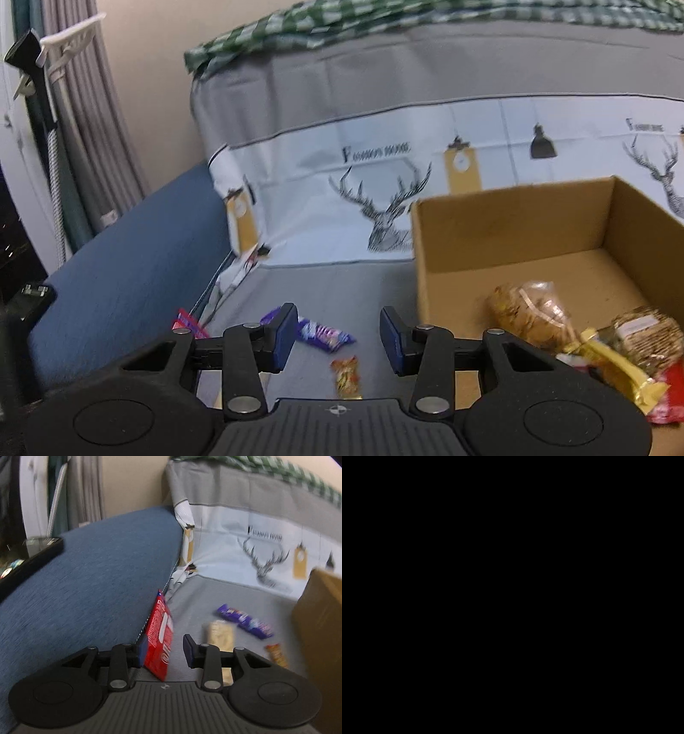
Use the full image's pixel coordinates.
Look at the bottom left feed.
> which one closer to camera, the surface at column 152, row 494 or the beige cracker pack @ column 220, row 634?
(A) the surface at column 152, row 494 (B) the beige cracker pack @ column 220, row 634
(B) the beige cracker pack @ column 220, row 634
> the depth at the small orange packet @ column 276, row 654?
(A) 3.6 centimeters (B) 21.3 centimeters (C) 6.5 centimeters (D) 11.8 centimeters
(B) 21.3 centimeters
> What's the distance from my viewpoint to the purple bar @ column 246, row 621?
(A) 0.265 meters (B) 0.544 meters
(A) 0.265 meters
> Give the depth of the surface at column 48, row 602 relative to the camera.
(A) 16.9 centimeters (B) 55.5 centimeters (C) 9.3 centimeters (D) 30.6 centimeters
(C) 9.3 centimeters
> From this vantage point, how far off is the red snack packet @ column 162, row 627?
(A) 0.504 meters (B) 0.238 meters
(B) 0.238 meters
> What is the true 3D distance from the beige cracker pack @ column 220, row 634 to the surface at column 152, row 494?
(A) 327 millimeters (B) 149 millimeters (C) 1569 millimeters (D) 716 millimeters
(D) 716 millimeters
